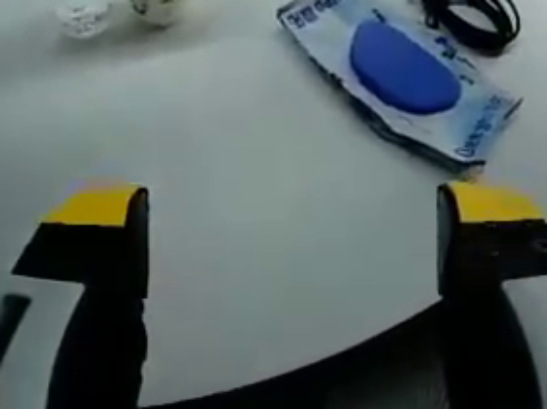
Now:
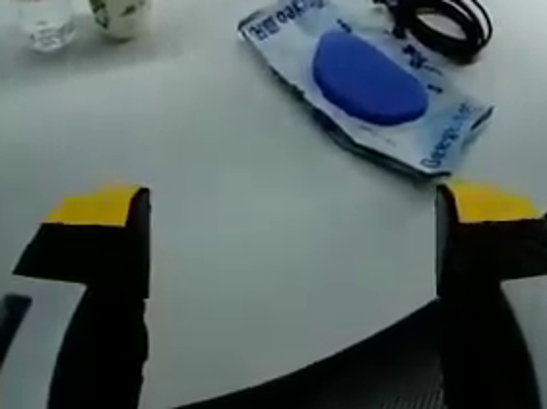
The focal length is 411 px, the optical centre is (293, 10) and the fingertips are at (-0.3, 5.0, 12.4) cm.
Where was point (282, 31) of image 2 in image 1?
[319, 20]
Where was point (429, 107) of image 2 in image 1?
[462, 98]
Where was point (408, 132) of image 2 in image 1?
[442, 122]
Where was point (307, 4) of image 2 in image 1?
out of view
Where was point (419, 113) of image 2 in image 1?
[452, 103]
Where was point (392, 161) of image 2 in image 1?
[428, 150]
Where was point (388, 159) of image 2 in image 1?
[424, 148]
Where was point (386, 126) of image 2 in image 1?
[421, 116]
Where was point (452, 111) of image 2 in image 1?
[484, 102]
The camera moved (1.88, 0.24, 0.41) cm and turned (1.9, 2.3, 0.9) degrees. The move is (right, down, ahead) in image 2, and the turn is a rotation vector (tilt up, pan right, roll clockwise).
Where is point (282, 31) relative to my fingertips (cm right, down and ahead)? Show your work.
Same point in image 1: (319, 20)
Lens distortion: small
With the camera's turn undone = (319, 20) rotated by (-1.9, -2.3, -0.9) degrees = (303, 33)
Disparity in x = 303 - 282 = 21 px
Pixels from centre = 303 - 293 = 10 px
Depth = (focal length × move right - pixels from centre × move ahead) / disparity = (411 × 1.88 - 10 × 0.41) / 21 = (772.68 - 4.1) / 21 = 768.58 / 21 = 36.6 cm
Right of the camera = (x - centre x) × depth / focal length = (282 - 293) × 36.6 / 411 = -1.0 cm
Down from the camera = (y - centre y) × depth / focal length = (31 - 10) × 36.6 / 411 = 1.9 cm
From the fingertips = (right, down, depth) - fingertips = (-1.0, 1.9, 36.6) - (-0.3, 5.0, 12.4) = (-0.7, -3.1, 24.2) cm
Is that point where the fingertips would close? no
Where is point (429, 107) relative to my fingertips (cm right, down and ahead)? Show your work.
Same point in image 1: (462, 98)
Lens distortion: too large to triangulate
Estimated depth ≈ 32.8 cm
Right of the camera ≈ 11.5 cm
Down from the camera ≈ 8.2 cm
From the fingertips = (right, down, depth) - fingertips = (11.5, 8.2, 32.8) - (-0.3, 5.0, 12.4) = (11.8, 3.2, 20.4) cm
Is that point where the fingertips would close? no
